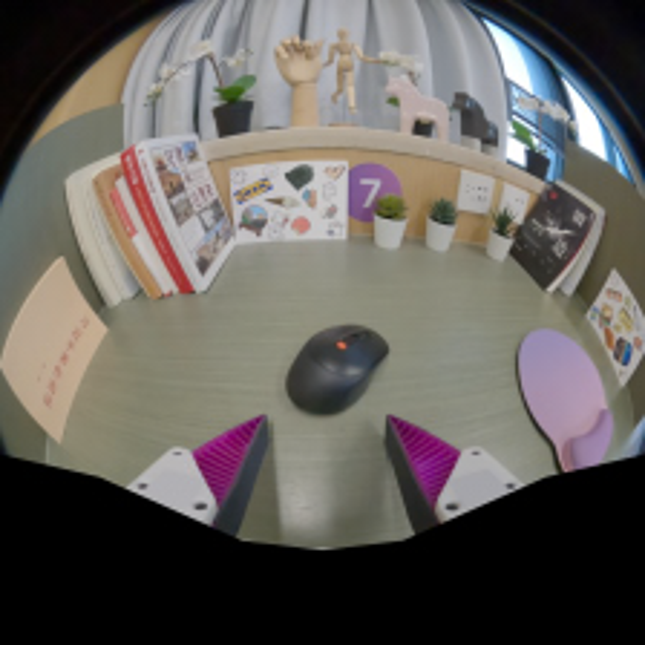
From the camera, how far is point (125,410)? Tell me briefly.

195mm or so.

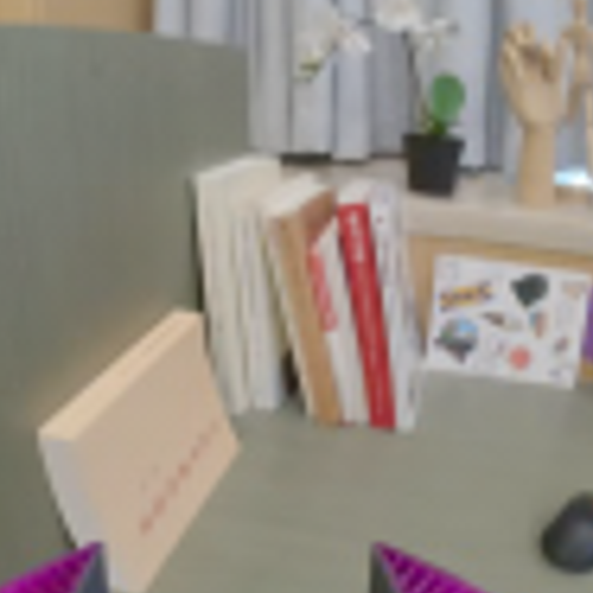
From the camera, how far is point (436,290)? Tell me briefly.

706mm or so.

